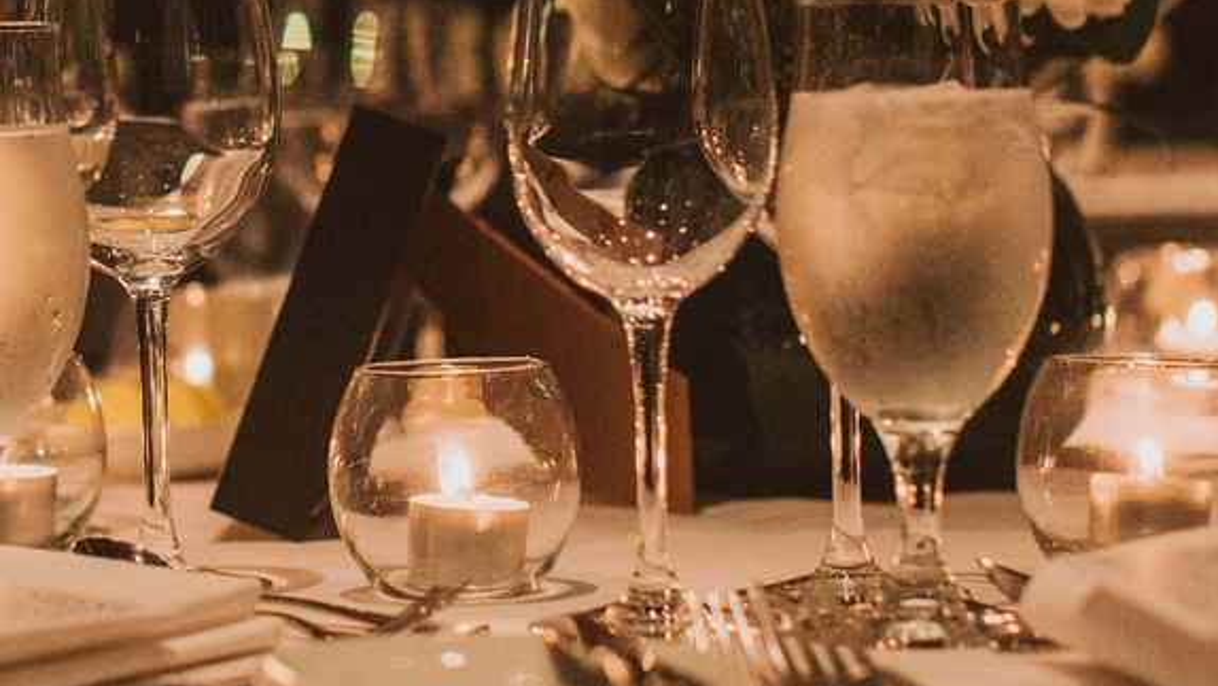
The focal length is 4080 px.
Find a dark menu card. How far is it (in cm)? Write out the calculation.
Position in the image: (332, 323)
Edges: (259, 527), (399, 119)
Span in pixels = sqrt((399 - 259)^2 + (527 - 119)^2) = 431 px
Physical span ≈ 15.6 cm
Depth = focal length * physical span / span in pixels = 4080 * 15.6 / 431 = 147.7 cm
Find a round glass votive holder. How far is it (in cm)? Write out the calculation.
Position in the image: (455, 474)
Edges: (327, 464), (578, 485)
Span in pixels = sqrt((578 - 327)^2 + (485 - 464)^2) = 252 px
Physical span ≈ 8.2 cm
Depth = focal length * physical span / span in pixels = 4080 * 8.2 / 252 = 132.8 cm
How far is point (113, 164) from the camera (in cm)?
136.1
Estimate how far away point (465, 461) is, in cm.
132.2
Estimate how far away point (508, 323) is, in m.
1.538
